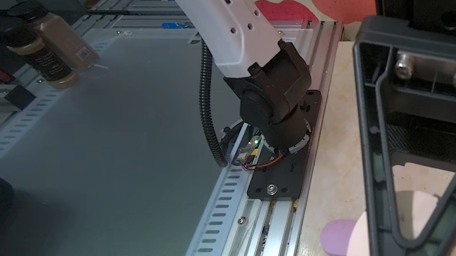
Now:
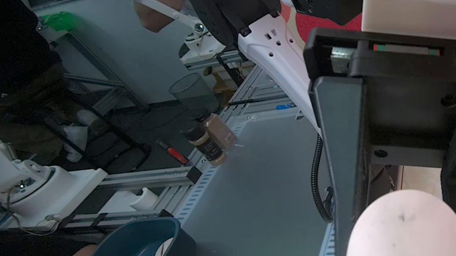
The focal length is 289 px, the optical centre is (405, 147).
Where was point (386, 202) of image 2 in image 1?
moved
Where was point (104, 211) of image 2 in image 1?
out of view
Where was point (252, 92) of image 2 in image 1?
[128, 2]
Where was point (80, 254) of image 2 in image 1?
out of view
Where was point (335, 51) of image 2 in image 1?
moved
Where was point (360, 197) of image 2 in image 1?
moved
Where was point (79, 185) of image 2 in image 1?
out of view
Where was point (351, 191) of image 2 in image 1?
moved
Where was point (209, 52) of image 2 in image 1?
out of view
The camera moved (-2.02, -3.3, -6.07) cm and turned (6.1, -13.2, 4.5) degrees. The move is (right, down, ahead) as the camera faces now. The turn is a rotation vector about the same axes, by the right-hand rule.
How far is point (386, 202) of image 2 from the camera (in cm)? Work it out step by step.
In image 1: it moved, so can't triangulate
Estimated depth ≈ 9.0 cm
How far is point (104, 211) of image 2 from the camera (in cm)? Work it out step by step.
In image 1: out of view, so can't triangulate
Estimated depth ≈ 68.3 cm
